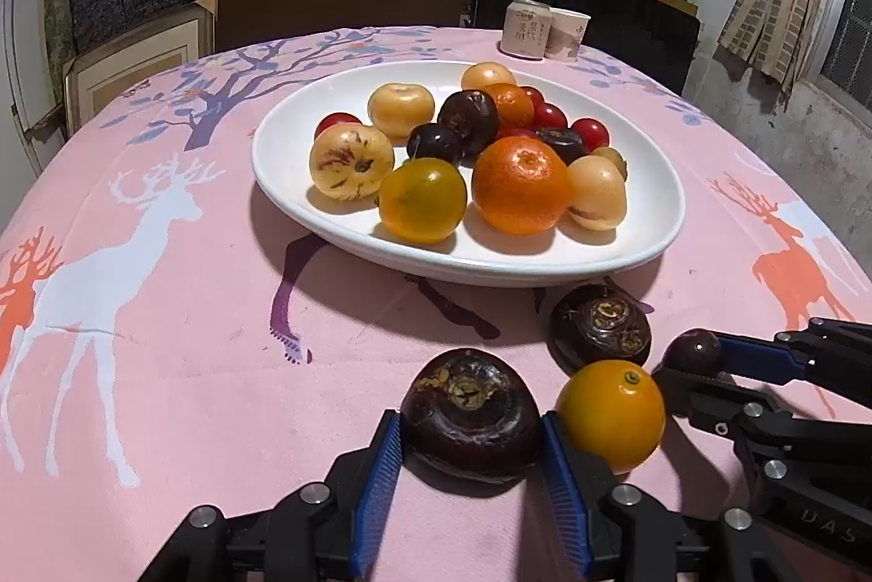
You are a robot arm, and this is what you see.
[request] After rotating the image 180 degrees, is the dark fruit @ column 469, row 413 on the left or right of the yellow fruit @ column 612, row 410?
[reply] right
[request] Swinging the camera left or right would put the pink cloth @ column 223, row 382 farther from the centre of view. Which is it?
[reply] right
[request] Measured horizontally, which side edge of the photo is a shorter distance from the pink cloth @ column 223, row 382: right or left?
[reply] left
